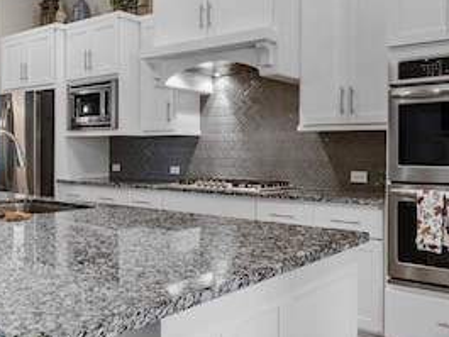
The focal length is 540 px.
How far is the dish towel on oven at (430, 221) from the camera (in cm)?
282.6
